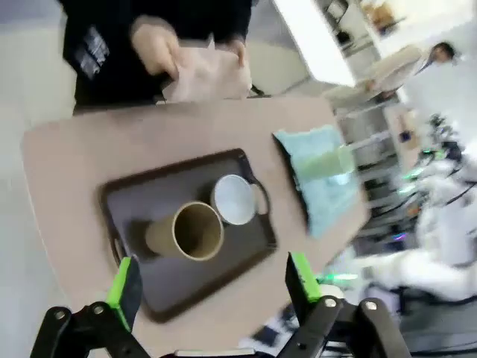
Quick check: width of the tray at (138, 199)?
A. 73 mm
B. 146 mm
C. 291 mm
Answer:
C
